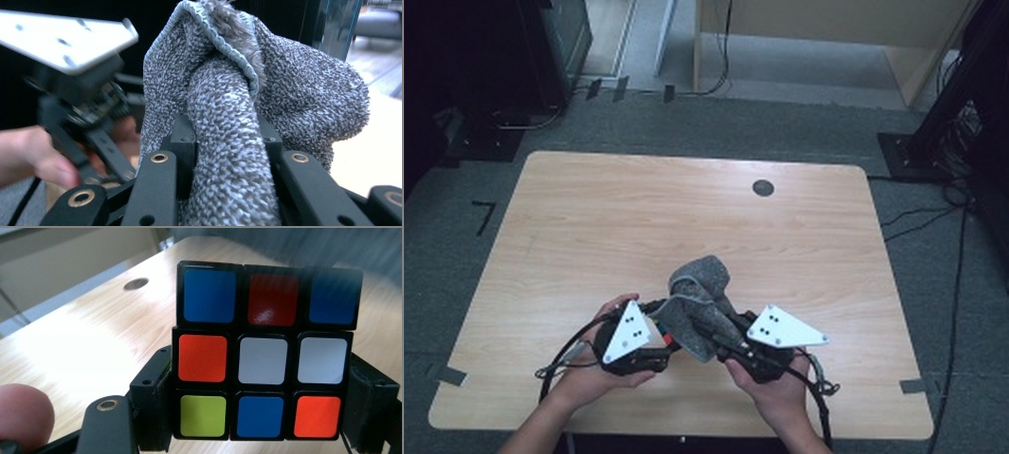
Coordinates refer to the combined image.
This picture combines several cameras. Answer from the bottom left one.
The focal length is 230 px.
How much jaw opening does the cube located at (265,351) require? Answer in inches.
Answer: 0.6 inches.
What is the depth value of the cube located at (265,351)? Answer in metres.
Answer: 0.082 metres.
